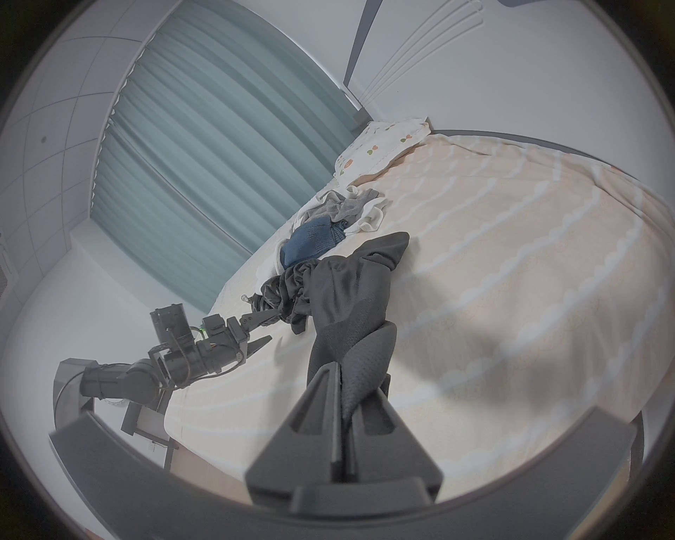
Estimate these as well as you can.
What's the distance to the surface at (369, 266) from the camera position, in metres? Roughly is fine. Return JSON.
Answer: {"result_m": 0.21}
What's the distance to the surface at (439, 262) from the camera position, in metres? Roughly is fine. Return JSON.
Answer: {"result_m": 0.24}
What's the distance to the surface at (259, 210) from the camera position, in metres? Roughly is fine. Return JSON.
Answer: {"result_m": 1.64}
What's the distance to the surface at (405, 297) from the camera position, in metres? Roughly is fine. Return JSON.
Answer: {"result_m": 0.24}
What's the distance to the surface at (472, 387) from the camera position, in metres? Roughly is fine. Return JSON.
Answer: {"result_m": 0.12}
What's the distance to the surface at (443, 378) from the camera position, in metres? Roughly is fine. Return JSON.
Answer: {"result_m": 0.15}
